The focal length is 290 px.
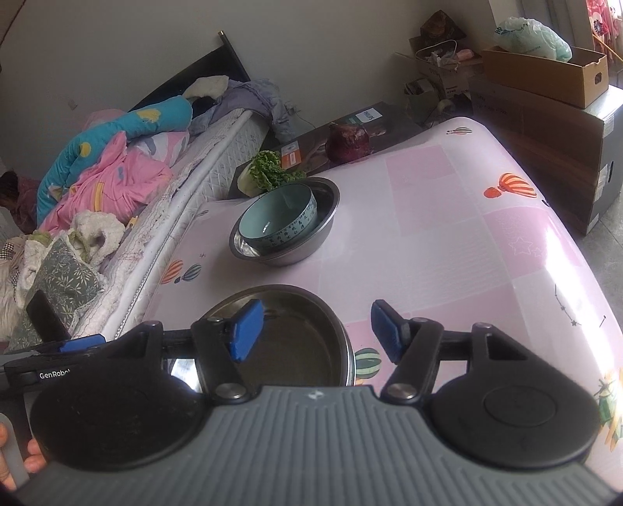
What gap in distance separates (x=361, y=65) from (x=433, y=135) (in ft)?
4.531

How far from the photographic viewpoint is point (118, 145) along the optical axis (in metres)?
0.784

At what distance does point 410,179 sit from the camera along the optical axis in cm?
40.9

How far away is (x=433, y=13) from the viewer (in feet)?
4.118

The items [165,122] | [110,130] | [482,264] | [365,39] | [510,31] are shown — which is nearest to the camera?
[482,264]

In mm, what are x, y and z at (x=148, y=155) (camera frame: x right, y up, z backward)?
(-636, 316, -942)

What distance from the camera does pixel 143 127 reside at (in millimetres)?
962

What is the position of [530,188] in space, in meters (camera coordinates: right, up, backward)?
(0.292, 0.068, -0.314)

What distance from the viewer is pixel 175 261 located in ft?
1.779

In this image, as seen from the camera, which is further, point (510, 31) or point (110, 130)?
point (110, 130)

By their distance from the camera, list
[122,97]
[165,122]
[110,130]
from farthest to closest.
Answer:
[122,97] → [165,122] → [110,130]

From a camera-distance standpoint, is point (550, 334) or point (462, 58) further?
point (462, 58)

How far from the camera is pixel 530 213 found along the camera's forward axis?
26.9 cm

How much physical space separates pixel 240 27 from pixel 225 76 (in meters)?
0.344

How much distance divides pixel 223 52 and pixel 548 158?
1.789 m

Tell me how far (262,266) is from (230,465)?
0.379 metres

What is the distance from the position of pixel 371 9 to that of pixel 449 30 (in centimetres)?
48.1

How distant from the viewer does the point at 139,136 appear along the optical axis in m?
0.989

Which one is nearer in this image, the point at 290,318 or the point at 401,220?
the point at 290,318

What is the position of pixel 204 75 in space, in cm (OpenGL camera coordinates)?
(-72.3, 105.5, -156.7)

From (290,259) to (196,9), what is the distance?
6.212 feet

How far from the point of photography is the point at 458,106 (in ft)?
4.097

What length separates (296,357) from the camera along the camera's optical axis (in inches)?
10.57
